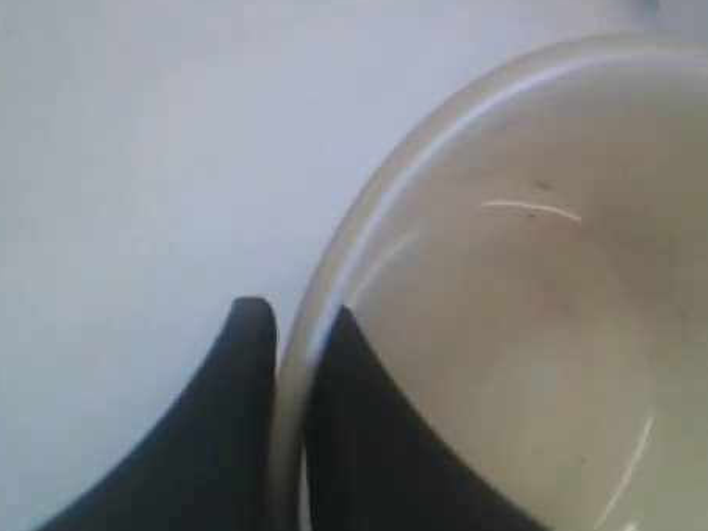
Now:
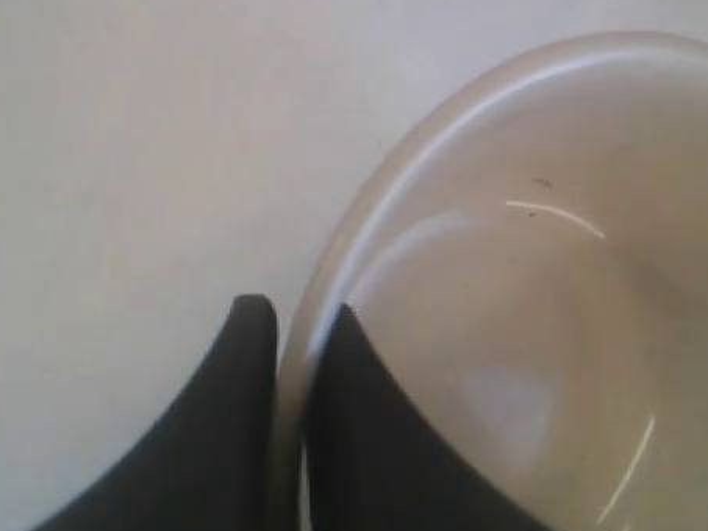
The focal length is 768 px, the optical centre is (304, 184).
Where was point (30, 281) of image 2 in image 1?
[53, 232]
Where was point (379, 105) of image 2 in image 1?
[316, 87]
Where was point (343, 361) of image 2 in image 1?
on the gripper
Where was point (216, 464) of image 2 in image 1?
on the gripper
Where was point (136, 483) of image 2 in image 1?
on the gripper
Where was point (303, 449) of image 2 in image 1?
on the gripper
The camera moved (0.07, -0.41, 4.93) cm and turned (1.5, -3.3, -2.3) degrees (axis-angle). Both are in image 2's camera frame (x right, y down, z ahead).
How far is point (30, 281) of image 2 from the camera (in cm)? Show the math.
Same point in image 1: (53, 232)
Lens distortion: small
Without the rotation = (53, 232) rotated by (-1.5, 3.3, 2.3) degrees = (99, 242)
Disparity in x = 99 − 30 = 69 px
Pixels from centre = 99 − 304 = -205 px
Depth = (focal length × move right − pixels from centre × move ahead) / disparity = (768 × 0.07 − (-205) × 4.93) / 69 = (53.76 − (-1010.65)) / 69 = 1064.41 / 69 = 15.4 cm
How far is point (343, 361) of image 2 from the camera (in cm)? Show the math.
Same point in image 1: it moves with the camera, so can't triangulate
Depth ≈ 10.2 cm
